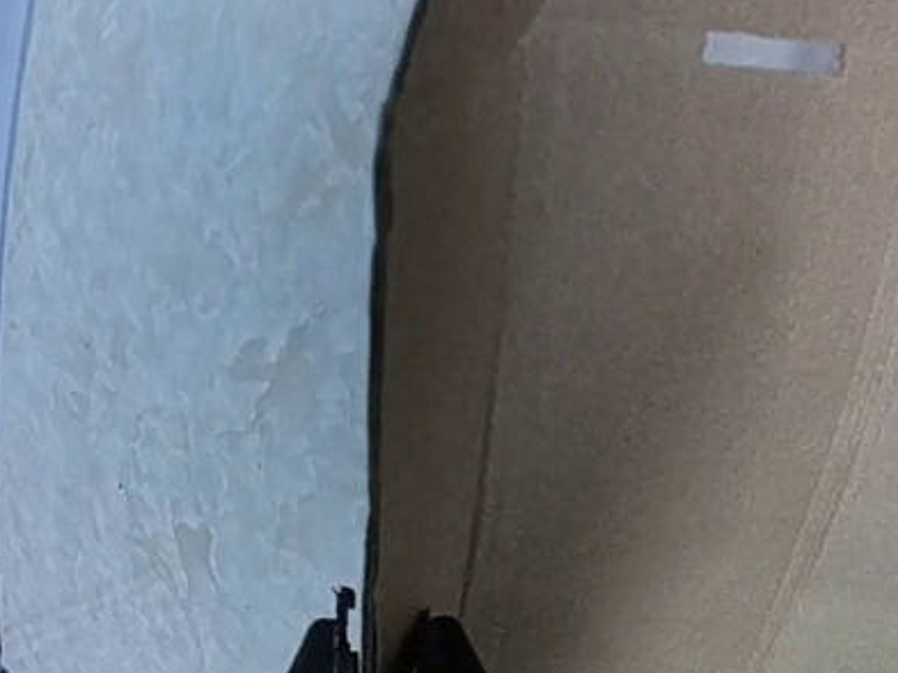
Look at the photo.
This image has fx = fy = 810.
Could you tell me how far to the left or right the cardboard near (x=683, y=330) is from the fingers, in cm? About 6.9 cm right, I think.
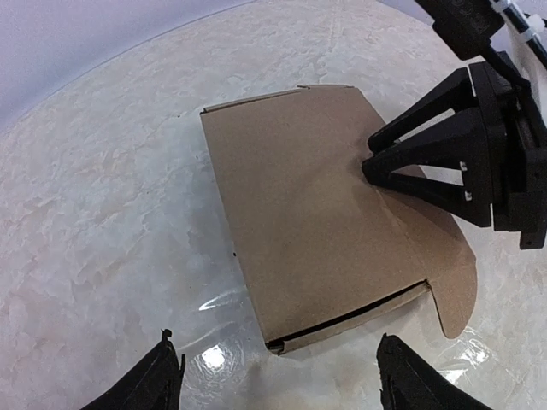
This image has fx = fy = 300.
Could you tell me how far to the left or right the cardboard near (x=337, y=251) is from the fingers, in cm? About 3.2 cm right, I think.
